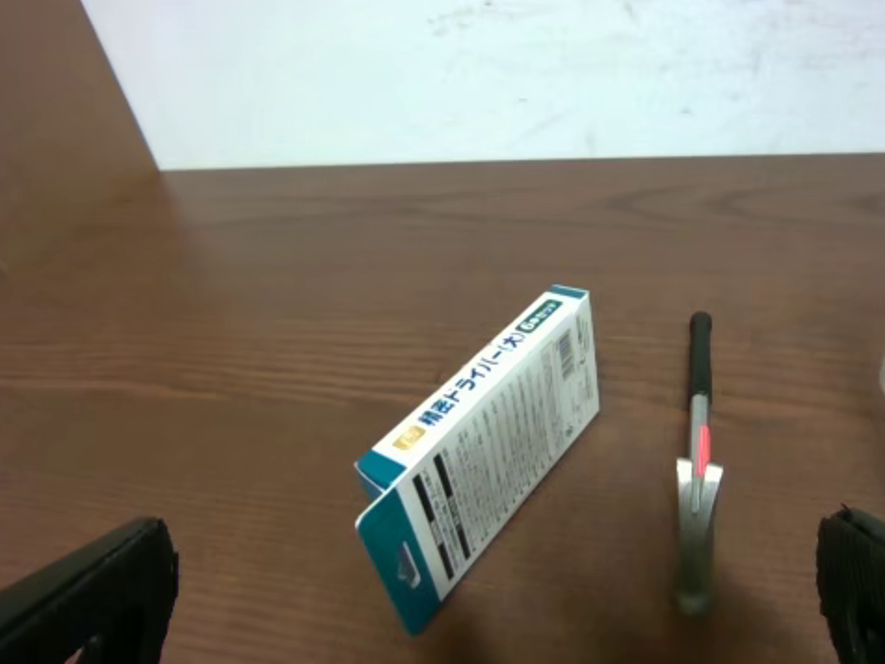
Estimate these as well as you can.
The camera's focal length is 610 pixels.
Say how far the tool tip is from the box seen at column 452, row 469.
A) 66 millimetres B) 138 millimetres
B) 138 millimetres
